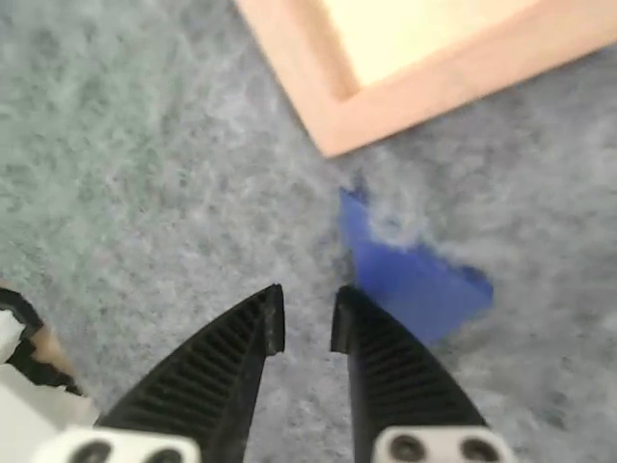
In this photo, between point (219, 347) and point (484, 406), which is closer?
point (219, 347)

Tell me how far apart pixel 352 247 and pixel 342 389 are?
0.06 metres

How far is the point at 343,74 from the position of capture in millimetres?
91

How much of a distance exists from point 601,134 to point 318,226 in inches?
2.66

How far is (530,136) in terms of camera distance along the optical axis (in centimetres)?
9.3

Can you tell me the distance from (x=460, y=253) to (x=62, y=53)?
0.11 m

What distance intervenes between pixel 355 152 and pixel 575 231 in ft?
0.18

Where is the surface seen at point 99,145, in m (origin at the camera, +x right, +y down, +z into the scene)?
(-0.061, -0.024, 0.122)

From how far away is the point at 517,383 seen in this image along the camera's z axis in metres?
0.13

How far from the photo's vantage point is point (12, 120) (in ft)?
0.41

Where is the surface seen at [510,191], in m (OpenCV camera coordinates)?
(0.044, -0.009, 0.101)

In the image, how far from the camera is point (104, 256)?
5.77 inches

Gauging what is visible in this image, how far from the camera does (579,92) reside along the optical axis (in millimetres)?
86

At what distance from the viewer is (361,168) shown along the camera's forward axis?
0.349ft

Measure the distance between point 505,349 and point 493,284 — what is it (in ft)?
0.08

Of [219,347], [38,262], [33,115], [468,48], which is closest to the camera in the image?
[468,48]

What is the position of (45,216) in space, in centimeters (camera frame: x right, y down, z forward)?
(-8.9, -0.5, 14.3)

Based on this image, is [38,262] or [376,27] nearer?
[376,27]

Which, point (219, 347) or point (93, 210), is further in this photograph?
point (93, 210)

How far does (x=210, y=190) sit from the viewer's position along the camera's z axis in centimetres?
12.1

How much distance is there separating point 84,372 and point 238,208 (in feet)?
0.40

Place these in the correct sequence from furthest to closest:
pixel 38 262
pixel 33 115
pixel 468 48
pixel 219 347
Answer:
pixel 38 262
pixel 33 115
pixel 219 347
pixel 468 48

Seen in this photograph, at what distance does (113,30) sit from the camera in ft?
0.34
